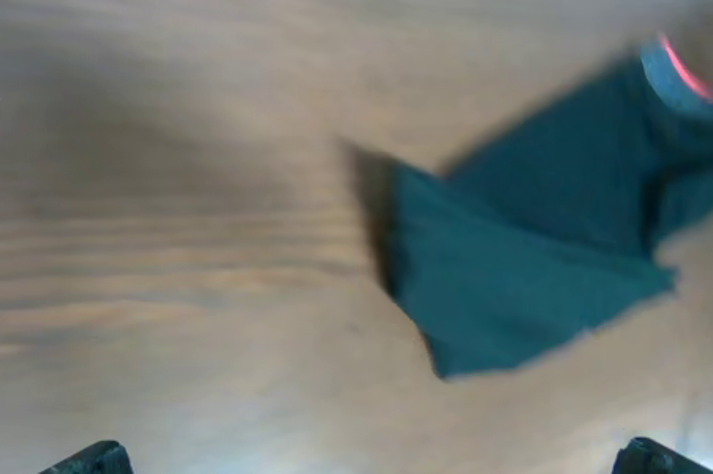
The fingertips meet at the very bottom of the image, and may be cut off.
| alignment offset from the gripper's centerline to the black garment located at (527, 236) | right by 12 cm / down by 7 cm |
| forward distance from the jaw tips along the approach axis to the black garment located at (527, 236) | 32 cm |
